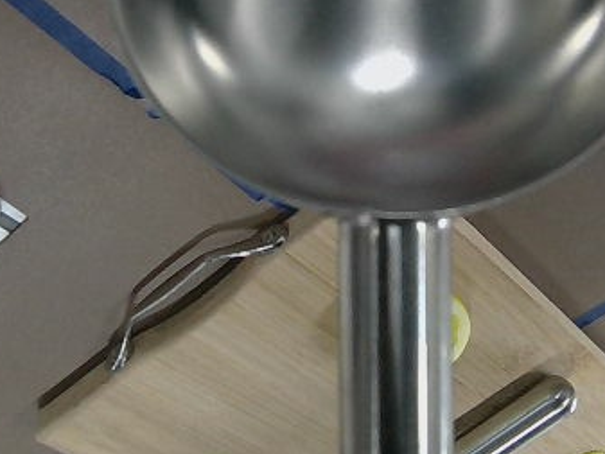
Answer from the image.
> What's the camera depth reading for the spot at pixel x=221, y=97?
3.6 inches
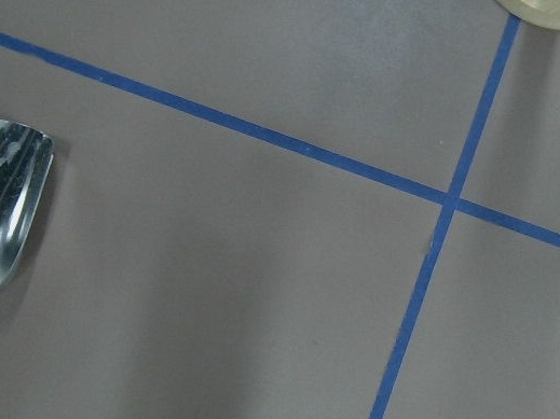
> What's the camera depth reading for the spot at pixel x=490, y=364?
14.7 inches
